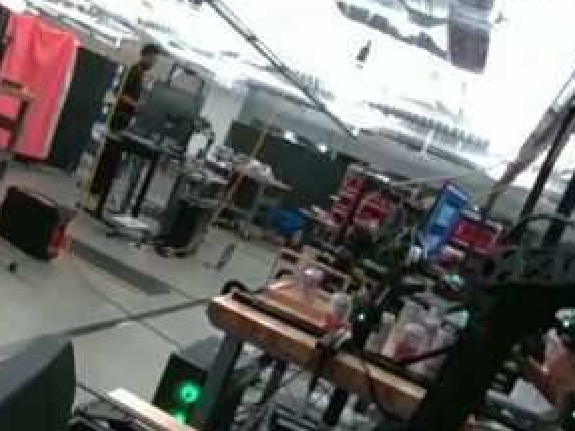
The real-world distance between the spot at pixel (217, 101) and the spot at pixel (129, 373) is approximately 3.18 metres.
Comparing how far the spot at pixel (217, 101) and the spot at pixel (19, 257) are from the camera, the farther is the spot at pixel (217, 101).
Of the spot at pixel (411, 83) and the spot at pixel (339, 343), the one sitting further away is the spot at pixel (411, 83).
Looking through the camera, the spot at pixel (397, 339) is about 1.93 metres away.
